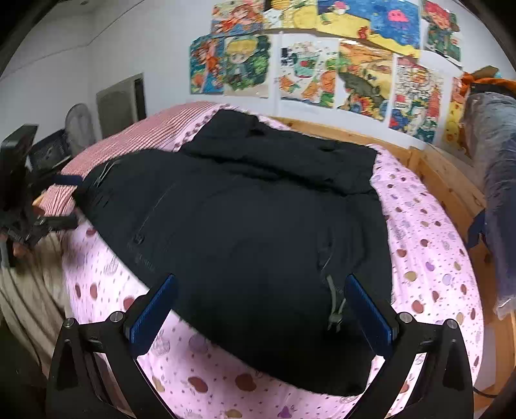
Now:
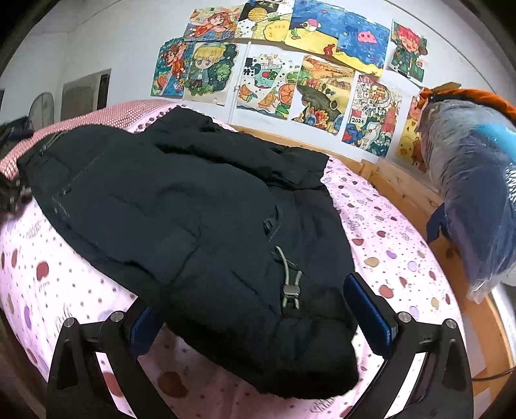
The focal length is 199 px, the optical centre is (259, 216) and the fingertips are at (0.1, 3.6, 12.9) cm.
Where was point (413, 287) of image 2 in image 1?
[443, 301]
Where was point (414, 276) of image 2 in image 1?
[447, 290]
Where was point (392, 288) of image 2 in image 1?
[424, 303]
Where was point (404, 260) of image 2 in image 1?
[440, 273]
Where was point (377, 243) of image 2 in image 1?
[418, 254]
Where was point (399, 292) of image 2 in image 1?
[429, 307]
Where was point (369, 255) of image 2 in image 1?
[409, 268]
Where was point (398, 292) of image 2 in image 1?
[428, 307]
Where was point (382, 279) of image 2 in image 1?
[417, 294]
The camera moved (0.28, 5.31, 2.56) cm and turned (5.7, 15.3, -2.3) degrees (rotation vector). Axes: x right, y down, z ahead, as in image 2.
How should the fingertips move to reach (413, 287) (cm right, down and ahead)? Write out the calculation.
In image 1: (443, 301)
Lens distortion: too large to triangulate
Estimated depth ≈ 16.7 cm
Right of the camera ≈ 17.7 cm
Down from the camera ≈ 8.1 cm
From the fingertips = (right, down, depth) − fingertips = (17.7, 8.1, 16.7) − (0.1, 3.6, 12.9) = (17.6, 4.5, 3.8) cm
Would closing now pinch that exact spot? no
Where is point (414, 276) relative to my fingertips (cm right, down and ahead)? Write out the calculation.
In image 1: (447, 290)
Lens distortion: too large to triangulate
Estimated depth ≈ 18.5 cm
Right of the camera ≈ 19.5 cm
Down from the camera ≈ 7.6 cm
From the fingertips = (right, down, depth) − fingertips = (19.5, 7.6, 18.5) − (0.1, 3.6, 12.9) = (19.4, 4.0, 5.6) cm
Would closing now pinch that exact spot? no
